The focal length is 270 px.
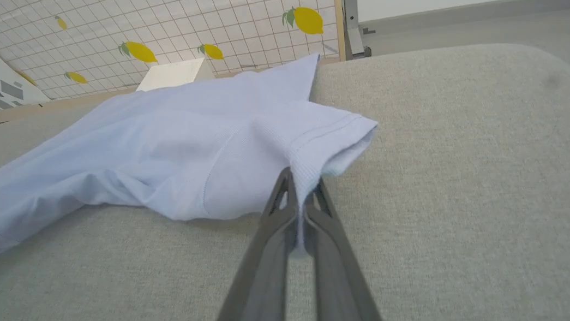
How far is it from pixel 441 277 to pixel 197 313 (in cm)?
18.8

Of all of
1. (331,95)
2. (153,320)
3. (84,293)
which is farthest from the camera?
(331,95)

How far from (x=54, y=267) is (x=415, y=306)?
33.7 centimetres

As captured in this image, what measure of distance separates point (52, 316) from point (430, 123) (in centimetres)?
41.0

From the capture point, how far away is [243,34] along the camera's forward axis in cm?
83.3

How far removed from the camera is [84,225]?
0.295m

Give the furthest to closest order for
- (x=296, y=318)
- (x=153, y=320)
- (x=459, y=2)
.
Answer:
(x=459, y=2) → (x=153, y=320) → (x=296, y=318)

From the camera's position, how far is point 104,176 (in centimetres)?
28.0

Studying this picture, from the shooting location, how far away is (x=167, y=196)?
252 mm

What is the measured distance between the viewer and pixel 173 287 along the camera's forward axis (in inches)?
9.19

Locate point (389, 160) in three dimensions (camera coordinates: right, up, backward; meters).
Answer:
(0.102, 0.000, -0.259)

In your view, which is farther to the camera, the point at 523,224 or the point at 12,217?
the point at 12,217

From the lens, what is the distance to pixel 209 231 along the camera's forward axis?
0.254 metres

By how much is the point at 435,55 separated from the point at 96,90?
1226mm

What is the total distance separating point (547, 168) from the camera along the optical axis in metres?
0.230

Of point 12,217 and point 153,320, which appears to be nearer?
point 153,320

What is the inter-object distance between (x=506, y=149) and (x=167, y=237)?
0.334 metres

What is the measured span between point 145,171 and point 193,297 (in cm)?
12.9

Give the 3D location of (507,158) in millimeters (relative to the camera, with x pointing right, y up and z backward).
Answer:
(208, 2, -242)

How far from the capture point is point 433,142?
0.865 feet

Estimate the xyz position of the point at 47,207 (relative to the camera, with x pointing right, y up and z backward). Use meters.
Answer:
(-0.246, -0.049, -0.277)

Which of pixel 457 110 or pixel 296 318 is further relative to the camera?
pixel 457 110

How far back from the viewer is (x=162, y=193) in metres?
0.256
